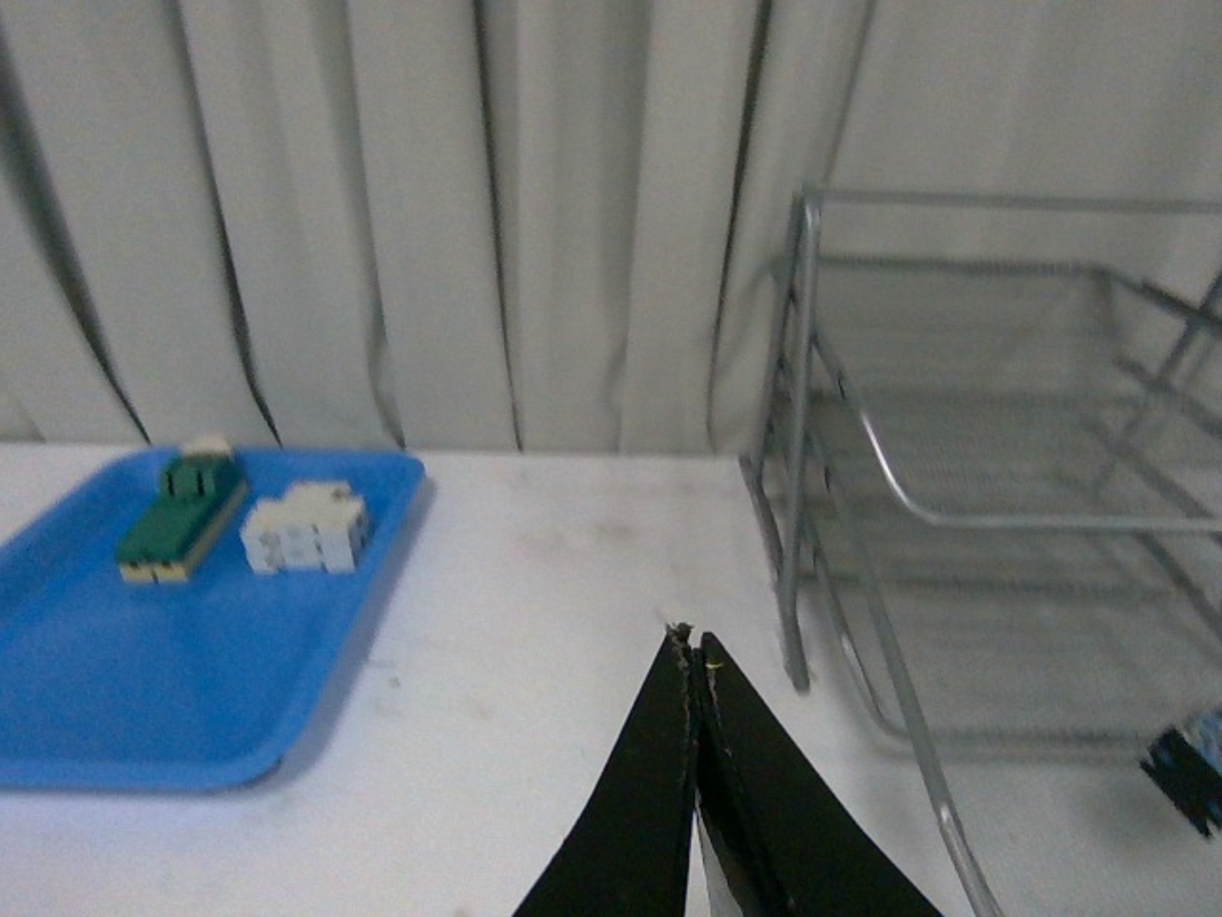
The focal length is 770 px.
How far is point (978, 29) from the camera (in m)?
0.500
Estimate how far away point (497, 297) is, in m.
0.598
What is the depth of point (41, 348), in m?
0.621
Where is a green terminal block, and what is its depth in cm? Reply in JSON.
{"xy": [201, 488], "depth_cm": 56.0}
